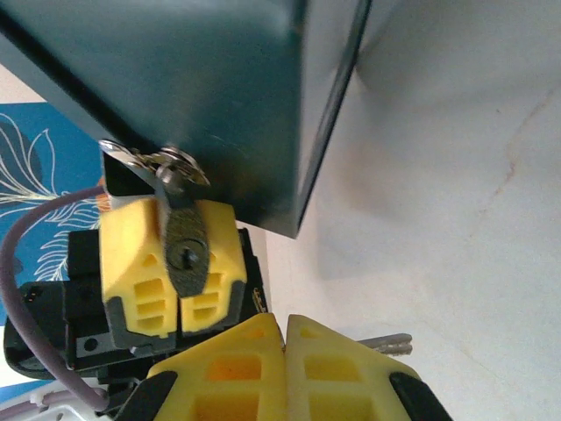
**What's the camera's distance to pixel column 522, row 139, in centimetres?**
10.9

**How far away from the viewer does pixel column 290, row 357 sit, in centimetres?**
6.9

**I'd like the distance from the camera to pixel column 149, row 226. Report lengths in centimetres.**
11.4

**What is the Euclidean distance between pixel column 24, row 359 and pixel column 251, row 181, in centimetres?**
21.0

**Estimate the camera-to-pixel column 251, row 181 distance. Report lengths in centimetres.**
11.6

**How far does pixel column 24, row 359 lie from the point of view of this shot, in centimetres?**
21.6

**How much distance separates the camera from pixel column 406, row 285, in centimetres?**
18.6

